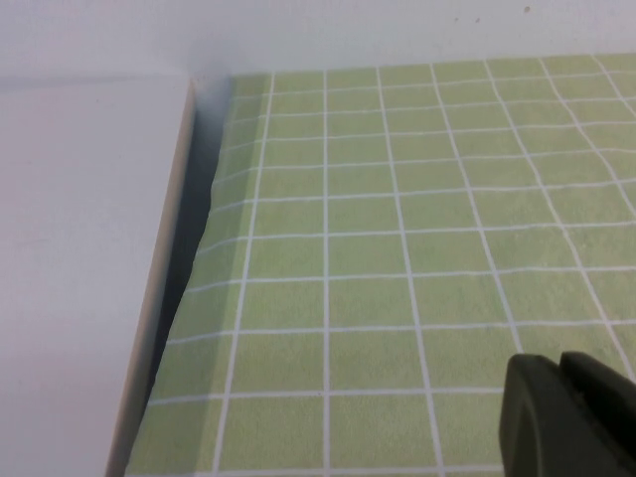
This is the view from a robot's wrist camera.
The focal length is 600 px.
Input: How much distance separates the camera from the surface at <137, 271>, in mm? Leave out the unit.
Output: 386
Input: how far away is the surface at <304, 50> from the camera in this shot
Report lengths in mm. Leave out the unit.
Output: 590
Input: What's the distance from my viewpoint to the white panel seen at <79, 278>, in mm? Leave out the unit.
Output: 385
